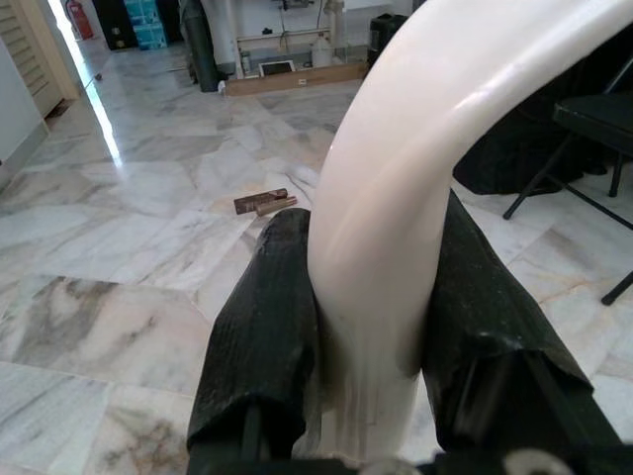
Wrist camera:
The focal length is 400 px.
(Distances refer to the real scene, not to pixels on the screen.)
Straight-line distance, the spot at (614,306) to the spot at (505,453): 119.5 centimeters.
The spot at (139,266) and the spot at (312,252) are 132.8 centimeters apart.
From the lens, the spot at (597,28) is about 6.9 centimeters away.
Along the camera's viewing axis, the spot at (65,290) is 120.2 centimeters out.
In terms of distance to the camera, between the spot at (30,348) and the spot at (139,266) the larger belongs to the spot at (139,266).
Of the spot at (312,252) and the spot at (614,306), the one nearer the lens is the spot at (312,252).
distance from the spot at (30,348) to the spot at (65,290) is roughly 21.0 centimeters
